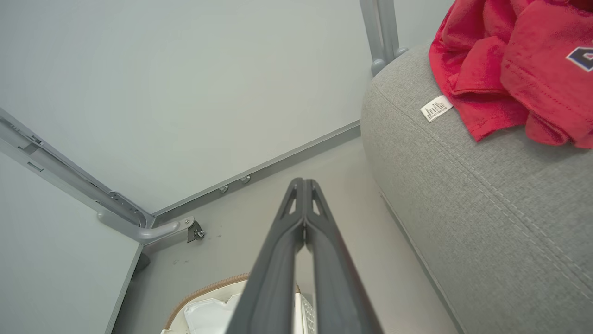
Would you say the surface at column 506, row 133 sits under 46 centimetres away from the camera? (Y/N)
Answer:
Y.
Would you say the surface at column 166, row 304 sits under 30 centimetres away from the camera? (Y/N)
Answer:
N.
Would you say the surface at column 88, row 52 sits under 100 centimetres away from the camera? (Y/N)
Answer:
Y.
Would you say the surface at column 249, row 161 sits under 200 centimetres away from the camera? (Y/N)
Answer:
Y.
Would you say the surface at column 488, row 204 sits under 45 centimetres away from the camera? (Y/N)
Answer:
Y.
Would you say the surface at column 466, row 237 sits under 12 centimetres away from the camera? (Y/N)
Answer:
N.
